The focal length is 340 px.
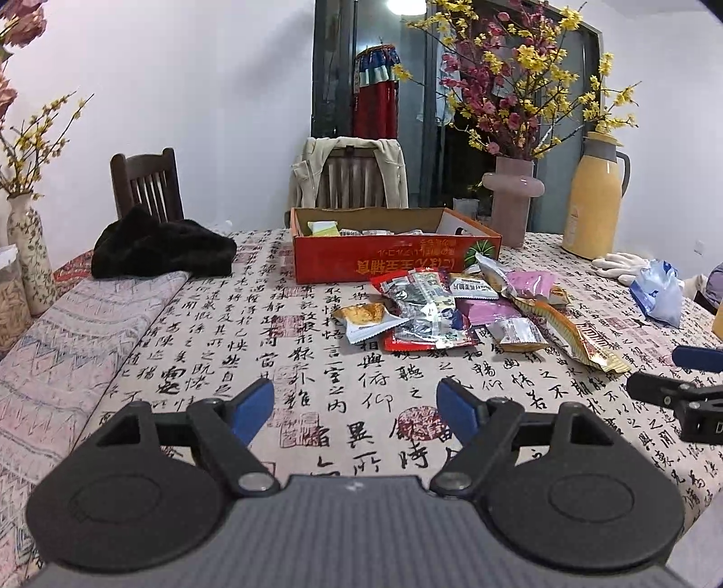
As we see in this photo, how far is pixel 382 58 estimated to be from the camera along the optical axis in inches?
49.18

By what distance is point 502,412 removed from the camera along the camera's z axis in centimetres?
9.1

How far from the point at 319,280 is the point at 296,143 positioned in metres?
1.624

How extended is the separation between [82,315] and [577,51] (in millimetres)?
3284

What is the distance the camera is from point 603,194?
1.948 ft

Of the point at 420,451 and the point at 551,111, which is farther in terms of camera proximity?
the point at 551,111

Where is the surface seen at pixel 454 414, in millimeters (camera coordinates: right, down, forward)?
(37, 43, 119)

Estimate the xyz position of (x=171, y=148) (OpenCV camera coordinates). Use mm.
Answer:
(-683, -563, 1027)

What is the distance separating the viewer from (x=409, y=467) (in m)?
0.205

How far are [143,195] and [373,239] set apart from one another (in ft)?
2.762

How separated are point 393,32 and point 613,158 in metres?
1.860

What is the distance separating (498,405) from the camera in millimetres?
97

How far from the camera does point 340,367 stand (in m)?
0.305

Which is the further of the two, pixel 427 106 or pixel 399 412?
pixel 427 106

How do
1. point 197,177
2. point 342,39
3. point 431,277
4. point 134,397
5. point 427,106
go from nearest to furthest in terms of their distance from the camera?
1. point 134,397
2. point 431,277
3. point 197,177
4. point 342,39
5. point 427,106

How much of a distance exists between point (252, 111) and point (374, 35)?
3.089 feet

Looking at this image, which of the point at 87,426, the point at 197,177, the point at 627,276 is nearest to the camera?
the point at 87,426

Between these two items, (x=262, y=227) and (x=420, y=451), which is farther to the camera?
(x=262, y=227)

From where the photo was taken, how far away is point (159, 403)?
0.798ft

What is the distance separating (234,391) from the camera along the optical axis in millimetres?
268

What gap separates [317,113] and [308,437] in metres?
1.972

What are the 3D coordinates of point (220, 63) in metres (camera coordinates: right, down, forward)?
(-0.749, -1.309, 1.419)

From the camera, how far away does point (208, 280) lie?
0.479m
